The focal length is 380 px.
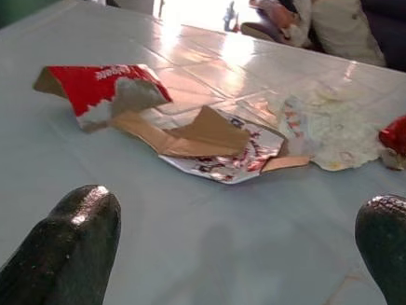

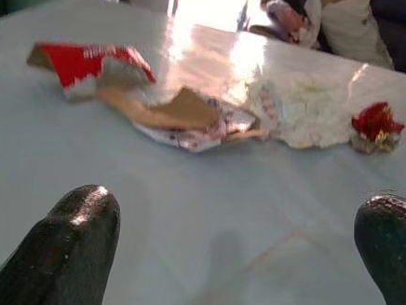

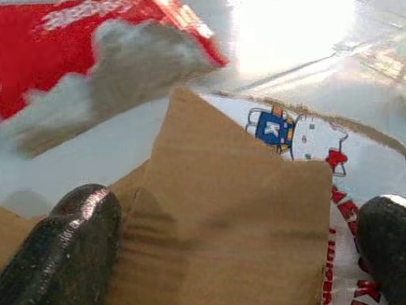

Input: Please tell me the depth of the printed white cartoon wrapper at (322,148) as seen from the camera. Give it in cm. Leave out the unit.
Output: 12.5
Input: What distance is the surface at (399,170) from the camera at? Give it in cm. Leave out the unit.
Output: 12.3
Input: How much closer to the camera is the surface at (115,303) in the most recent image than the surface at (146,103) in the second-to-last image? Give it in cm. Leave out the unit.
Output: 31.0
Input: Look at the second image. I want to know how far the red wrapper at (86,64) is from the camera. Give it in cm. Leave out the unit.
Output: 38.1
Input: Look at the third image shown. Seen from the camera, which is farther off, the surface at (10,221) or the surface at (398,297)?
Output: surface at (10,221)
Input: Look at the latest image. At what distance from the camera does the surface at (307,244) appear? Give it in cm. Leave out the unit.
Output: 9.8
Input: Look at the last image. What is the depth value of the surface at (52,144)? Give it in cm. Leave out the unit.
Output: 15.4
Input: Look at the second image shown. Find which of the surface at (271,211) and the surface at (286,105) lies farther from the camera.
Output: surface at (286,105)
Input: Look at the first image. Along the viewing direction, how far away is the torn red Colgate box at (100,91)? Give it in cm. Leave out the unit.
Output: 34.6
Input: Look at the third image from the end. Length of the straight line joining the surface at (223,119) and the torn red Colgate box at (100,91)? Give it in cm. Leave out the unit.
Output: 11.9
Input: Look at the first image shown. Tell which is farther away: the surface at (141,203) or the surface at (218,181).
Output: surface at (218,181)
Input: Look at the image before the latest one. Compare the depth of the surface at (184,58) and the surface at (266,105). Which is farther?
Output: surface at (184,58)
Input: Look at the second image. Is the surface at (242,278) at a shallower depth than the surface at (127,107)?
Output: Yes
